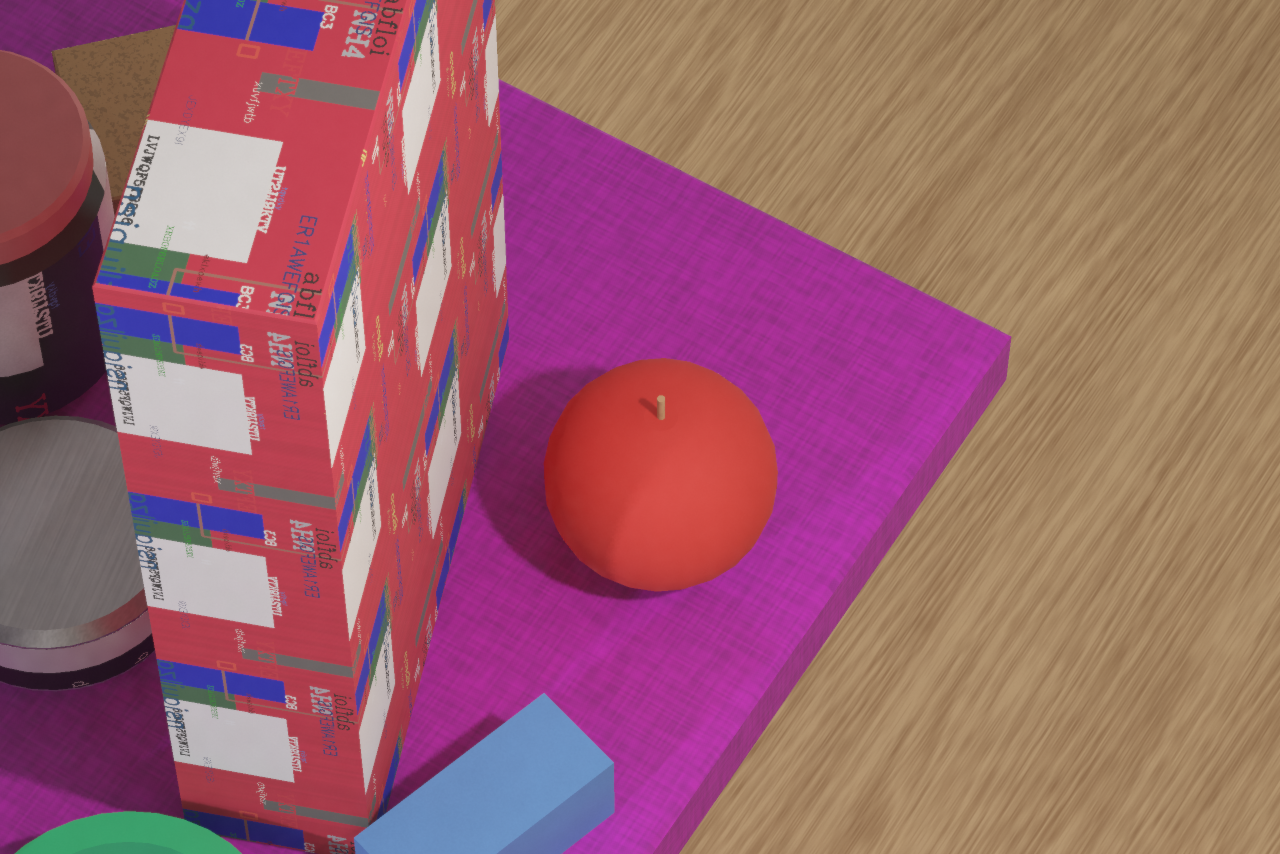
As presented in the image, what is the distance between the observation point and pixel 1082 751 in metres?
2.480

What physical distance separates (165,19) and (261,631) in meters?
0.351

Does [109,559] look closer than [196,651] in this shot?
No

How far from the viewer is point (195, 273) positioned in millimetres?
1210

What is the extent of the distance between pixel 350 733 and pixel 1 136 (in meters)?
0.231

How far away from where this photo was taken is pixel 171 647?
136.2 cm

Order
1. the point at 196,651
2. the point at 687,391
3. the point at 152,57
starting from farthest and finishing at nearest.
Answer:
the point at 152,57
the point at 687,391
the point at 196,651

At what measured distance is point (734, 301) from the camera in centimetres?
156.5

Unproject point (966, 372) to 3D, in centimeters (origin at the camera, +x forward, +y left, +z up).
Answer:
(155.0, -10.7, 1.8)

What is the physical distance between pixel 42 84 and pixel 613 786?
284mm

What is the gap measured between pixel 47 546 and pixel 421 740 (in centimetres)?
13.1

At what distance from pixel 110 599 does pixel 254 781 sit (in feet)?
0.270

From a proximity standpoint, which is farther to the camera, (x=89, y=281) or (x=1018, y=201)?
(x=1018, y=201)

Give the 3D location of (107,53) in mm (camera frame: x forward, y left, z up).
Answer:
(1591, 179, 125)

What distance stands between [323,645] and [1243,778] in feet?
3.952

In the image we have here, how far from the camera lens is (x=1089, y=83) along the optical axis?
106.84 inches

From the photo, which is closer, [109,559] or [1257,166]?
[109,559]

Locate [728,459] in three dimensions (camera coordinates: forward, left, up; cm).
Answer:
(146.0, -2.7, -1.0)

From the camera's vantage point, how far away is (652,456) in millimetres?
1455

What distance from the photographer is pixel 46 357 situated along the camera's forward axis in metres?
1.509

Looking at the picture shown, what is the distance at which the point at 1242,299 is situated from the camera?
8.640 feet

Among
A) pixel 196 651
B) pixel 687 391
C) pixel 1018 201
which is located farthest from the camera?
pixel 1018 201

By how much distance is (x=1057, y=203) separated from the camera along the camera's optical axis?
2669mm
